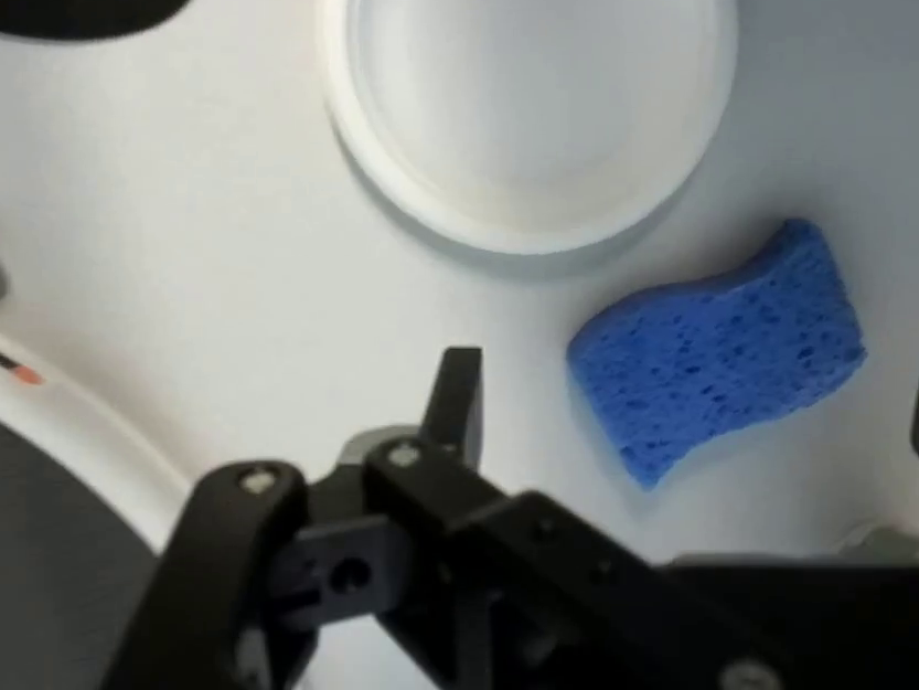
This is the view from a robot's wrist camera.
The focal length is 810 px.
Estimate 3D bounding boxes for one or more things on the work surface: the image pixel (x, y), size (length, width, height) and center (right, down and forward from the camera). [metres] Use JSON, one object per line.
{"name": "blue sponge", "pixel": [665, 371], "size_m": [0.113, 0.072, 0.022], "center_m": [0.104, 0.002, 0.323]}

